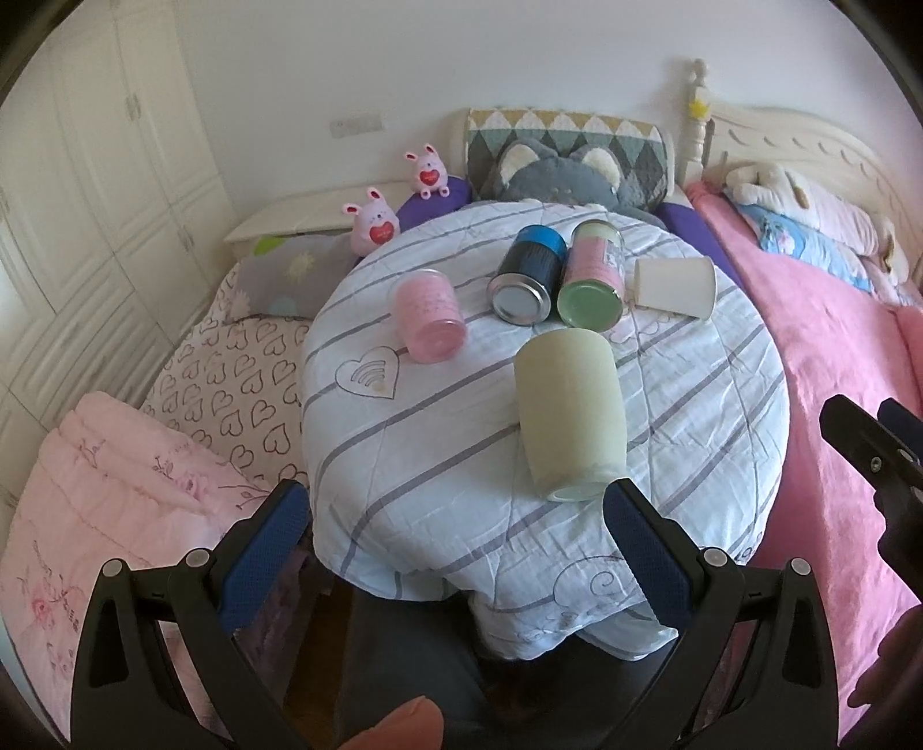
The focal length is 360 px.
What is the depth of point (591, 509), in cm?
22.5
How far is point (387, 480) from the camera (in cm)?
25.9
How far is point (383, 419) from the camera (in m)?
0.29
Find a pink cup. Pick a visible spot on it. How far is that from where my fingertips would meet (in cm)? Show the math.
Where the fingertips would meet: pixel (453, 472), depth: about 13.1 cm
Pink cup: pixel (424, 303), depth: about 30.7 cm
Forward = object depth - fingertip depth = 30.7 - 13.1 = 17.6 cm
Right of the fingertips: about -2.6 cm
Down from the fingertips: about -10.2 cm
Distance = sqrt(forward^2 + right^2 + down^2) = sqrt(17.6^2 + (-2.6)^2 + (-10.2)^2) = 20.5 cm
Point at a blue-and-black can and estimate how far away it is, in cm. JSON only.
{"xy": [524, 287], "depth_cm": 31.4}
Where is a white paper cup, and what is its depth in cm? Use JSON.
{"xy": [674, 285], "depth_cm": 30.7}
